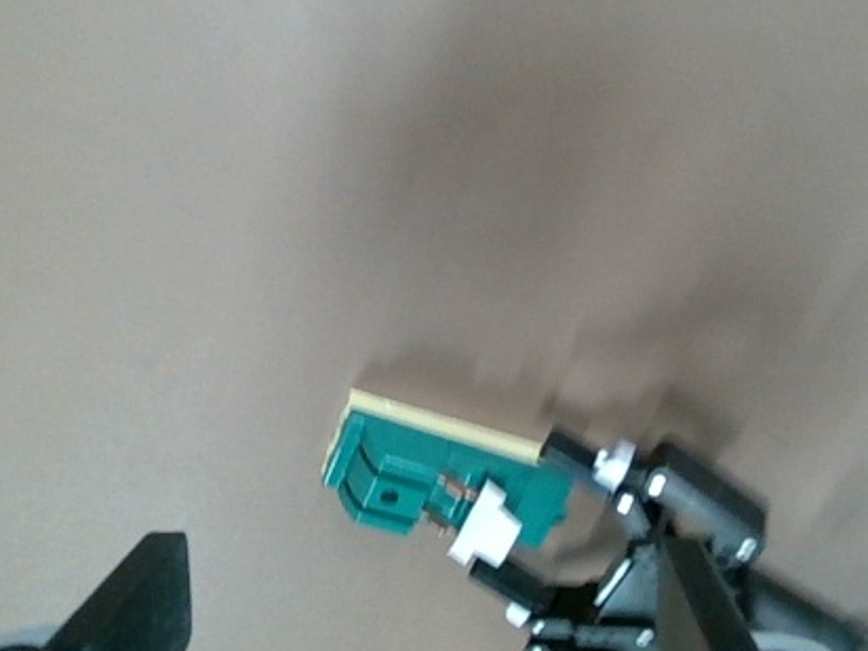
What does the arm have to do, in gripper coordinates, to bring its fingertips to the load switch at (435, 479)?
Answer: Left by 1.1 cm; down by 6.9 cm; forward by 21.5 cm.
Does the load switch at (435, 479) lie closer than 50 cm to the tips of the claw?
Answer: Yep.
